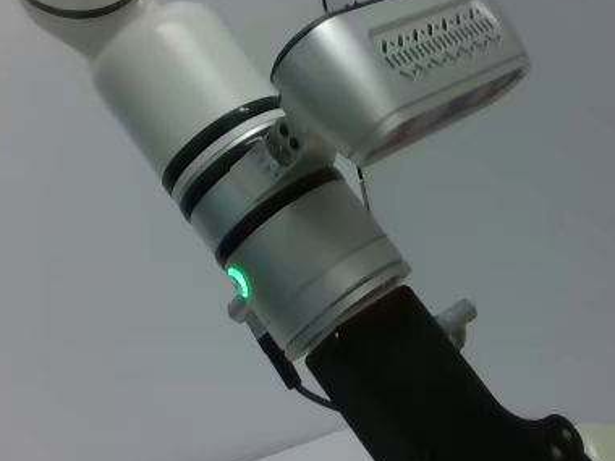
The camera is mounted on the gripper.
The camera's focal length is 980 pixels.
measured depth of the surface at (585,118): 68 cm.
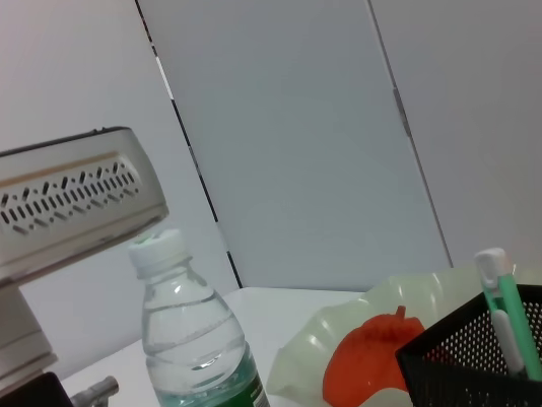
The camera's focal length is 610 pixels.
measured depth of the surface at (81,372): 78 cm.
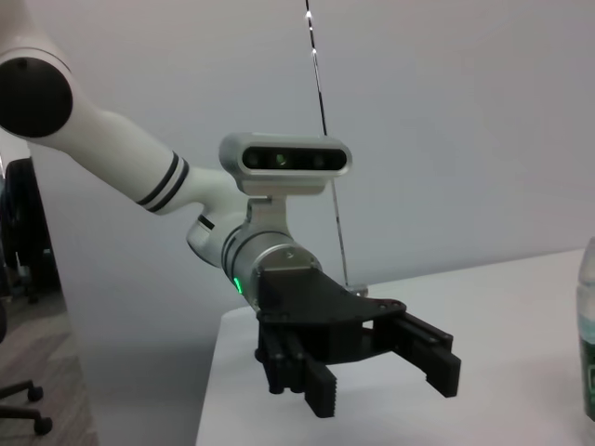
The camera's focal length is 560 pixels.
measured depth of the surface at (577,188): 83 cm.
